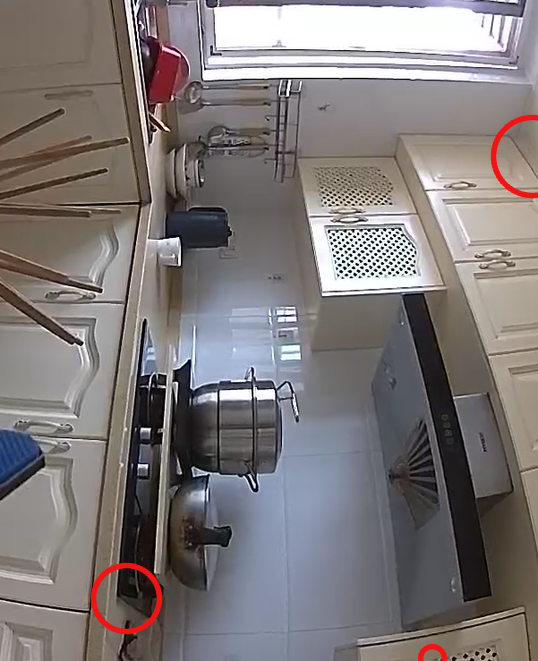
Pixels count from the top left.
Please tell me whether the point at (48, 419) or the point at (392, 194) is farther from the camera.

point at (392, 194)

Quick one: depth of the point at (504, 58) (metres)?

2.07

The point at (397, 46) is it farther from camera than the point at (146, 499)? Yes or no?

yes

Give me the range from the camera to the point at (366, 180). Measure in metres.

2.21

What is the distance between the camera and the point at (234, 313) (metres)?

2.19

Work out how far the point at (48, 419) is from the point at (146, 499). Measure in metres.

0.30

